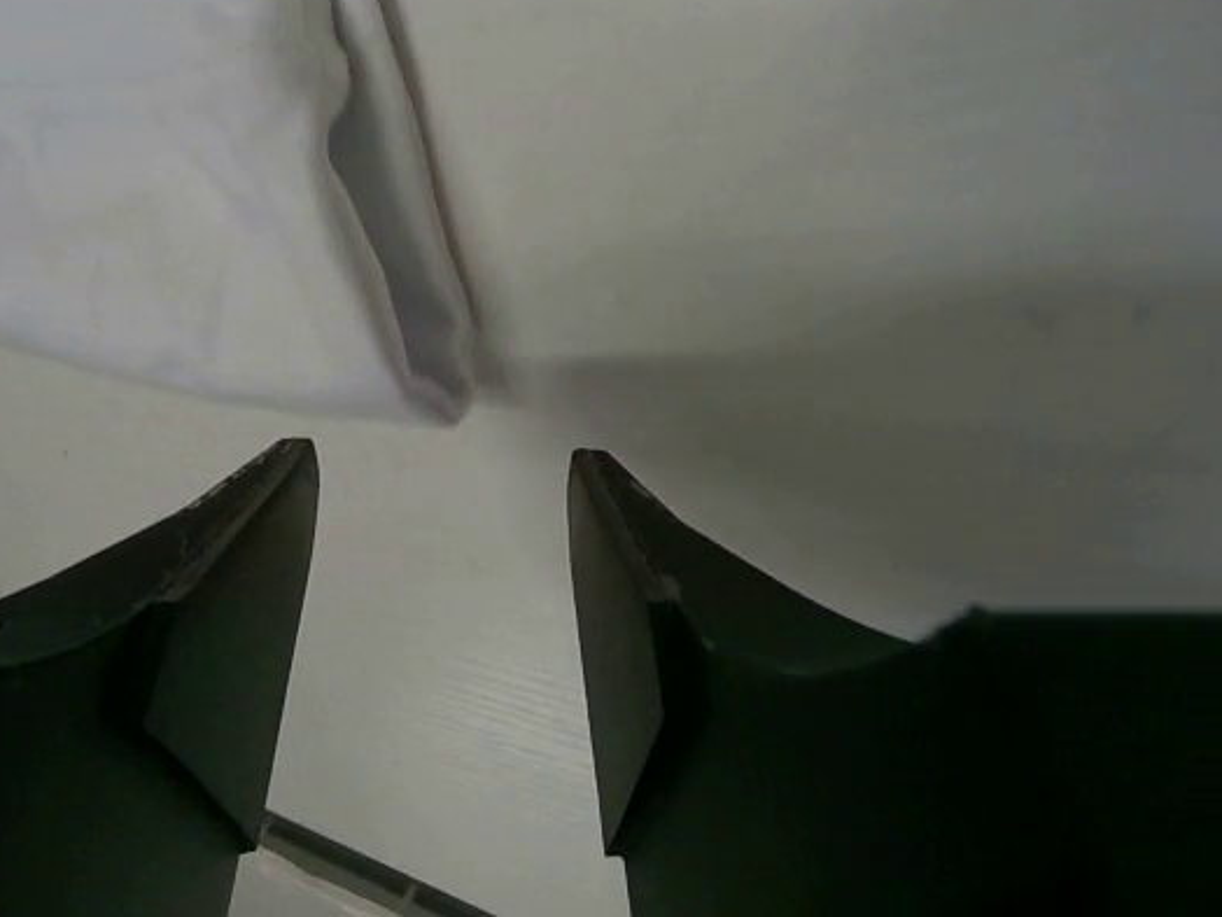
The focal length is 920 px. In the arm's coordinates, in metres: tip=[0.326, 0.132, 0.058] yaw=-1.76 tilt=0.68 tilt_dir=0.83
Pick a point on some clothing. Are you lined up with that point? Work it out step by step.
Clothing: at (38, 103)
Where the gripper would land if lowered straight down: (580, 354)
Offset right in the image ≈ -0.159 m
Offset up in the image ≈ 0.027 m
Image right, in the arm's axes = (cos(yaw), sin(yaw)) = (cos(-1.76), sin(-1.76)) = (-0.188, -0.982)
Image up, in the arm's axes = (-sin(yaw), cos(yaw)) = (0.982, -0.188)
Move = offset right × image right + offset up × image up = -0.159 × (-0.188, -0.982) + 0.027 × (0.982, -0.188) = (0.056, 0.151) m
Goal = tip + move = (0.326, 0.132) + (0.056, 0.151) = (0.382, 0.283) m
Distance to move = √(0.056² + 0.151²) = 0.161 m
Lined up (within 0.02 m)? 0.161 ≥ 0.02, so no
